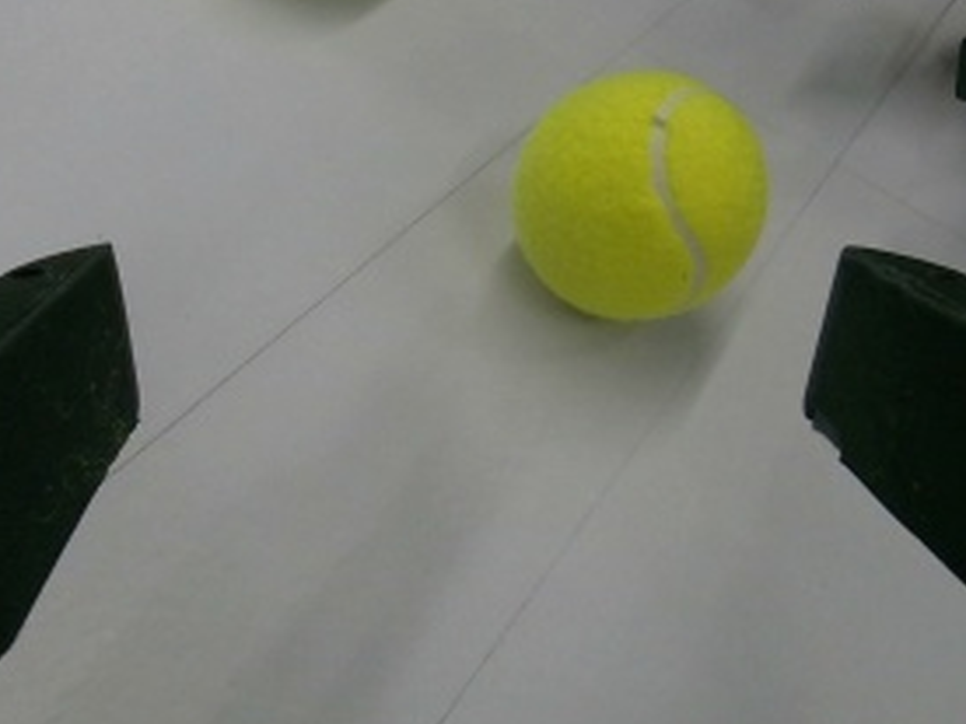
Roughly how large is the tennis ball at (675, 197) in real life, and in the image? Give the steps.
Physical size: about 6.1 cm
Opposite edges: (516, 197), (764, 197)
Apparent size = 764 - 516 = 248 px
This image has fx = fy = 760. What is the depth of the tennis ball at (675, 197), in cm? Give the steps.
Distance = focal length * physical size / apparent size = 760 * 6.1 / 248 = 18.7 cm
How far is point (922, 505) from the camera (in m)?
0.078
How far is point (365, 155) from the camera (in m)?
0.248
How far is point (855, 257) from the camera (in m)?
0.086
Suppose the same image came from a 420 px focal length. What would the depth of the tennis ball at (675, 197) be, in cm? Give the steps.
Distance = focal length * physical size / apparent size = 420 * 6.1 / 248 = 10.3 cm
